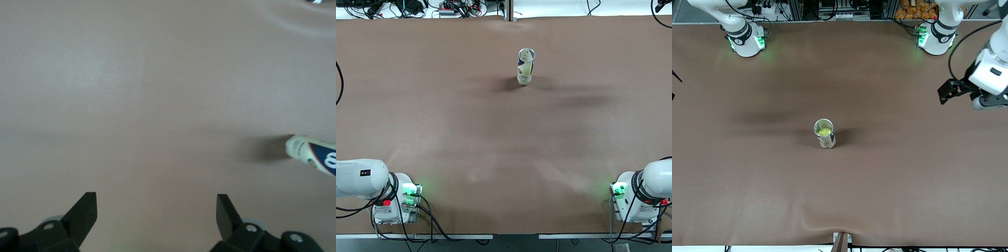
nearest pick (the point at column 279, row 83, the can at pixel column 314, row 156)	can at pixel column 314, row 156
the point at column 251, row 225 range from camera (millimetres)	105
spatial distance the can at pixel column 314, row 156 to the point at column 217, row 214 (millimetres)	463
